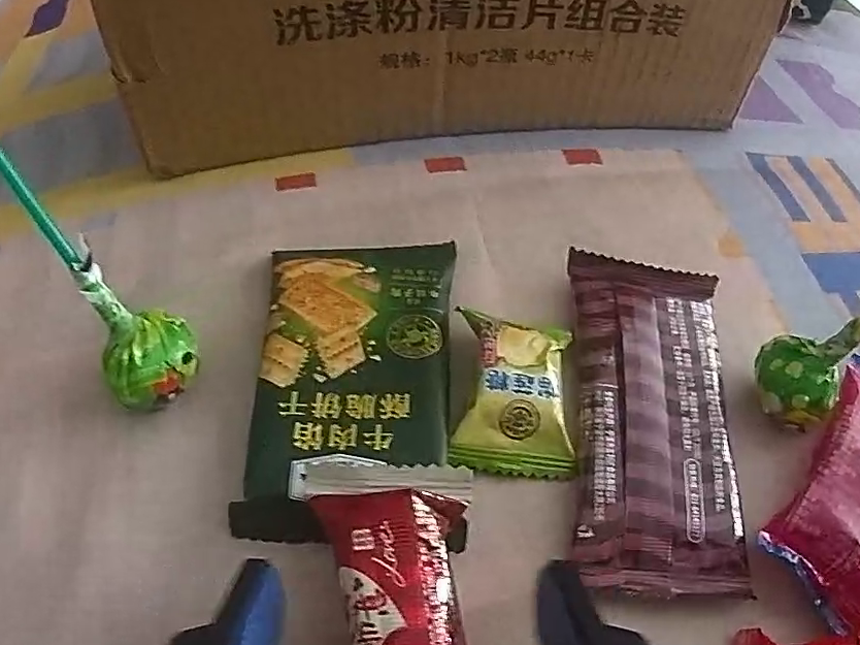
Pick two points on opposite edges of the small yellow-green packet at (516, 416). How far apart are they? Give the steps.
Real span ≈ 3.6 cm
Edge pixels: (512, 474), (524, 326)
Span in pixels = √((524 - 512)² + (474 - 326)²) = 148 px
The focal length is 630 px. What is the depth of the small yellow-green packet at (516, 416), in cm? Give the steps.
Depth = focal length · real span / span in pixels = 630 · 3.6 / 148 = 15.3 cm
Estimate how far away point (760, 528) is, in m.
0.14
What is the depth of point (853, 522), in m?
0.12
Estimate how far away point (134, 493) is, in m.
0.15
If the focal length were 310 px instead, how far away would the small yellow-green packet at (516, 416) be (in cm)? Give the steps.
Depth = focal length · real span / span in pixels = 310 · 3.6 / 148 = 7.5 cm
